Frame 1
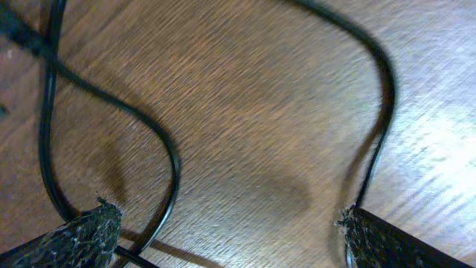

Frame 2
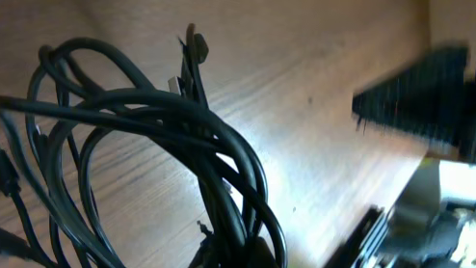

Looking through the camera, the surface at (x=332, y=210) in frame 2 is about nineteen inches away.
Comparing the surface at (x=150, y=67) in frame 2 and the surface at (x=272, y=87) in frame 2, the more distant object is the surface at (x=272, y=87) in frame 2.
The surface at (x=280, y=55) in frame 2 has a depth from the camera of fourteen inches.
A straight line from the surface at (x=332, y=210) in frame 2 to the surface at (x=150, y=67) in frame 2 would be fourteen inches long.
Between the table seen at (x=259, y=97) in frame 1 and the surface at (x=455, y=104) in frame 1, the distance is three inches.
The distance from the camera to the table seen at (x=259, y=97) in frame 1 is four inches.
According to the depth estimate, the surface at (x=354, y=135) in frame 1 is four inches from the camera.
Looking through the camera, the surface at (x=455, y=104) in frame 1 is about four inches away.
